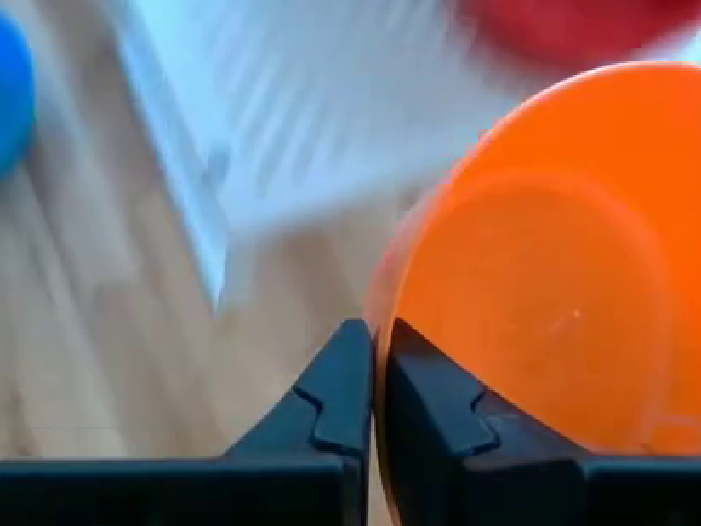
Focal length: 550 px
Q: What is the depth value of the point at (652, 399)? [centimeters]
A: 15.3 centimeters from the camera.
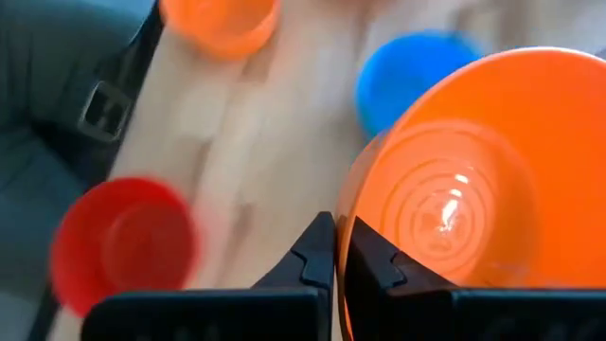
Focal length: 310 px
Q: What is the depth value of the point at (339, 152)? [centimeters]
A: 30.0 centimeters from the camera.
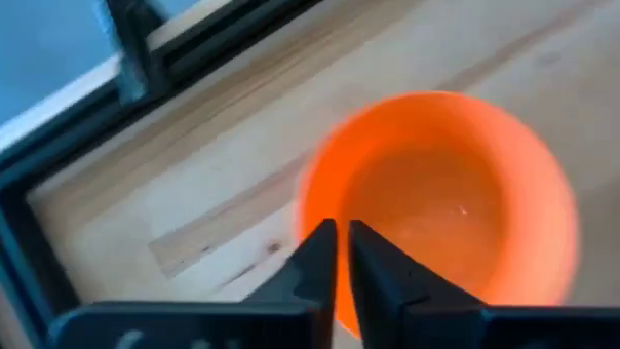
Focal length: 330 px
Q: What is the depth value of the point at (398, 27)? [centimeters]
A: 20.9 centimeters from the camera.
